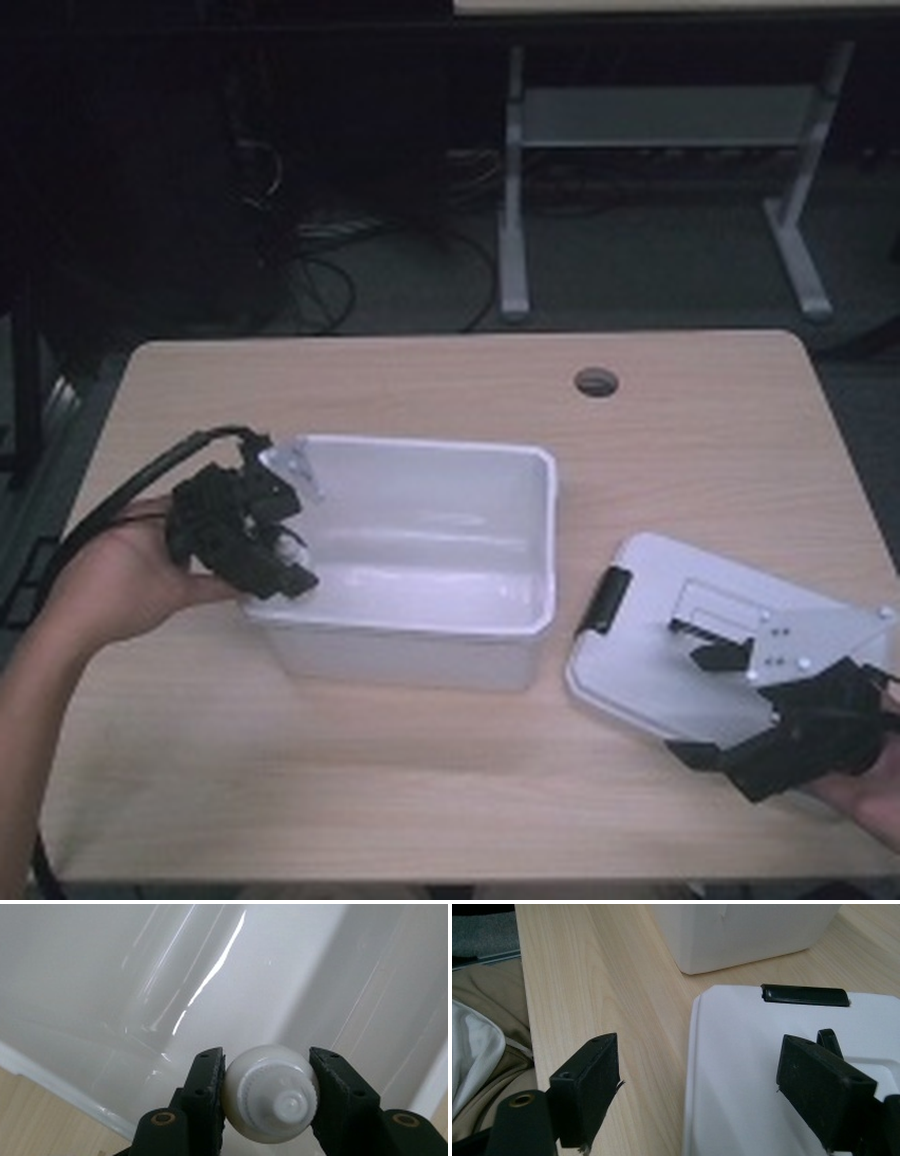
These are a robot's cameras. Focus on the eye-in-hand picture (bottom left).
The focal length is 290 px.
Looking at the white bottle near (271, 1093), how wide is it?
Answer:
28mm
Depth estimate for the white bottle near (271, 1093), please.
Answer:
83mm
